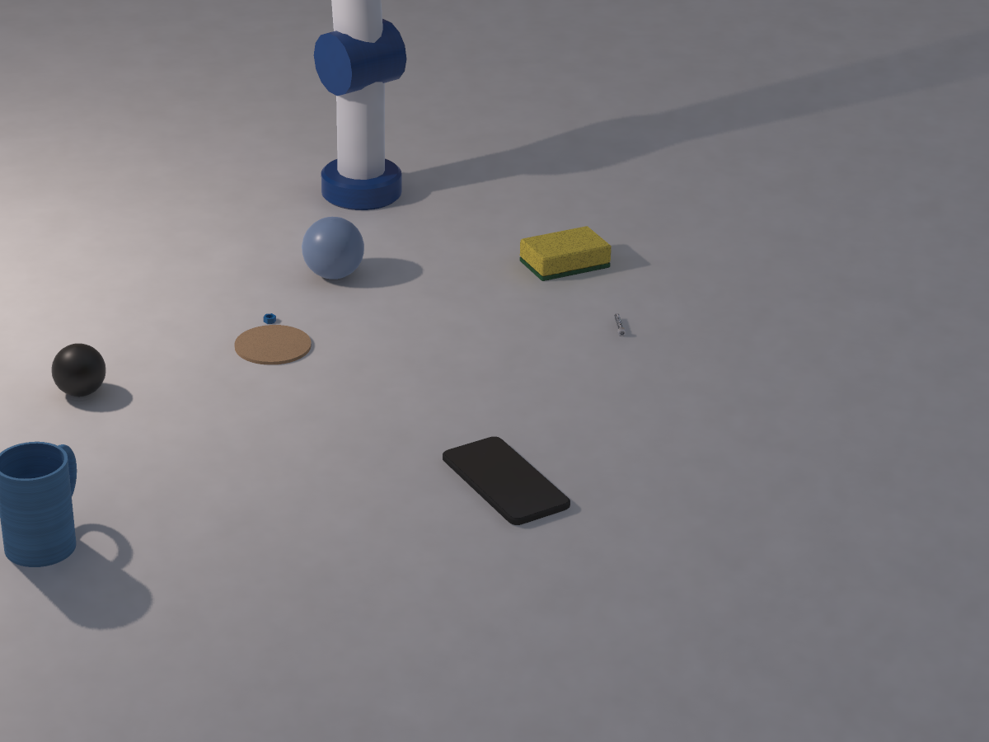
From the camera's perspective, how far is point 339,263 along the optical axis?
2264 mm

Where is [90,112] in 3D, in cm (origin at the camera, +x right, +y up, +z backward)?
(-57.5, 36.7, -273.4)

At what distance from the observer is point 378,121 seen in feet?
8.022

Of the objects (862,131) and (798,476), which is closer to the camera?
(798,476)

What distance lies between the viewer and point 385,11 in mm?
3136

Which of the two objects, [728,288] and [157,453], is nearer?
[157,453]

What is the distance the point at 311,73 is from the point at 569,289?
77.5 cm

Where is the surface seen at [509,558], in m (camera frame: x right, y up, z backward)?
(0.014, -0.177, -1.815)

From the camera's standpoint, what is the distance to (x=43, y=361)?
2116mm

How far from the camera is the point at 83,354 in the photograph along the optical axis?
202.4 centimetres

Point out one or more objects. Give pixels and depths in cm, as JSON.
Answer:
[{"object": "ball", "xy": [333, 247], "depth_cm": 225.7}]

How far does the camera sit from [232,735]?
1.587 m

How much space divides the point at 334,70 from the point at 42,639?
0.955 meters

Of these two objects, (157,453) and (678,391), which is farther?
(678,391)

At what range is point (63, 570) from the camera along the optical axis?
5.844 ft

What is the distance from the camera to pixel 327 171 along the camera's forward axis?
2.493 metres

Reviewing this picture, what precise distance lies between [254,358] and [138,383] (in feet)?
0.432

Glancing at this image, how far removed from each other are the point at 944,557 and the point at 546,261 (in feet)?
2.195
